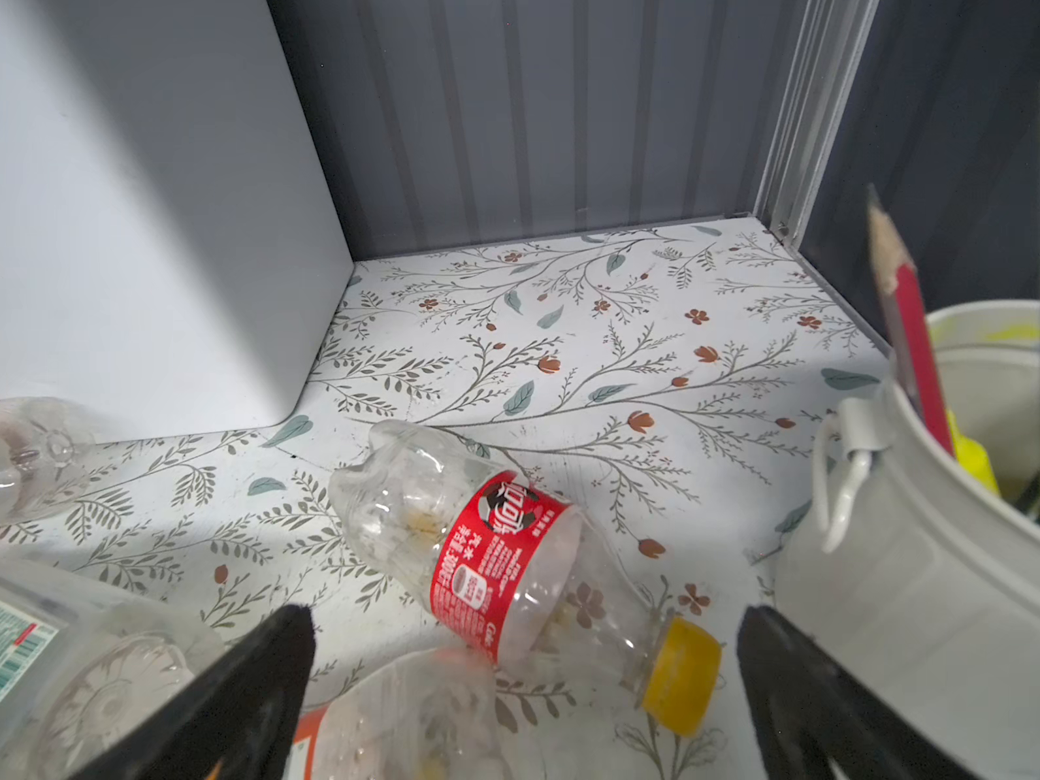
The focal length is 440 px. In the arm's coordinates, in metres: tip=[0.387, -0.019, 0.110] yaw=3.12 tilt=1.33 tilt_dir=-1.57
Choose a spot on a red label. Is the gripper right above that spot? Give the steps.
Red label: pixel (503, 522)
Where the gripper would land: (542, 748)
Offset right in the picture ≈ -0.009 m
Offset up in the picture ≈ 0.048 m
Picture right, in the arm's axes = (cos(yaw), sin(yaw)) = (cos(3.12), sin(3.12)) = (-1.000, 0.022)
Picture up, in the arm's axes = (-sin(yaw), cos(yaw)) = (-0.022, -1.000)
Move = offset right × picture right + offset up × picture up = -0.009 × (-1.000, 0.022) + 0.048 × (-0.022, -1.000) = (0.008, -0.048) m
Target = tip + move = (0.387, -0.019) + (0.008, -0.048) = (0.395, -0.067) m
Distance to move = √(0.008² + (-0.048)²) = 0.049 m
Lined up (within 0.02 m)? 0.049 ≥ 0.02, so no
